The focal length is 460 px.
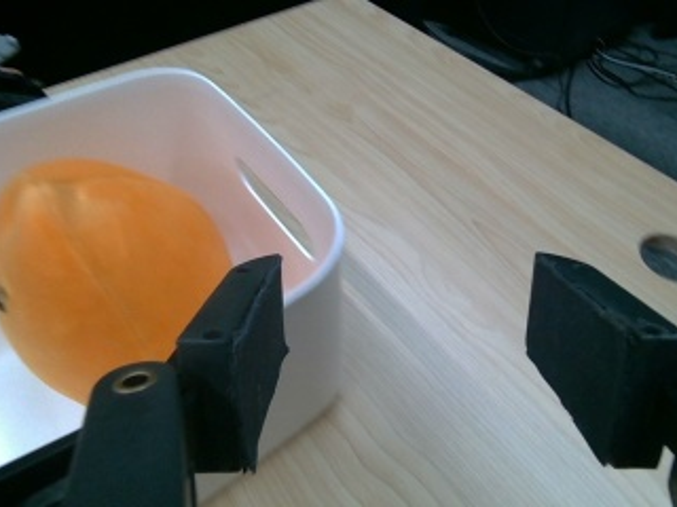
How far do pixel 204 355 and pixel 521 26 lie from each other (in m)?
1.776

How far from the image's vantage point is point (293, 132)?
46.0 centimetres

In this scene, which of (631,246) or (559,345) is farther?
(631,246)

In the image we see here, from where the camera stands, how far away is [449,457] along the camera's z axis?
10.61 inches

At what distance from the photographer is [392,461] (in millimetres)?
270

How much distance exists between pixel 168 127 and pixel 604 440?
274 mm

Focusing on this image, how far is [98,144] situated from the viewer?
0.266 meters

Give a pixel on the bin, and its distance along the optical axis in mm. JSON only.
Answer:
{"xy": [328, 227], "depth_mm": 187}

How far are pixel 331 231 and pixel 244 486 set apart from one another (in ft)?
0.568

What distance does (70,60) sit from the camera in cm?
111.2

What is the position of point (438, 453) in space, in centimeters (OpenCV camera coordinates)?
(6.1, 12.0, 27.1)

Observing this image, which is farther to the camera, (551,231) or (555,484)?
(551,231)

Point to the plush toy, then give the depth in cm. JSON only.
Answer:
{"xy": [100, 275], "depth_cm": 19.3}

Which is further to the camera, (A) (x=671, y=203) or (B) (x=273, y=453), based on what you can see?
(A) (x=671, y=203)

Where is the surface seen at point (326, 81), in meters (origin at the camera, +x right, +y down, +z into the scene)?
(-0.012, -0.192, 0.514)

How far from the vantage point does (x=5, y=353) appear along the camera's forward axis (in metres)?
0.312

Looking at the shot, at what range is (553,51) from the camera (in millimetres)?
1515

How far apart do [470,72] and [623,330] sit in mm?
509

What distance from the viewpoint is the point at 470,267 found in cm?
35.0
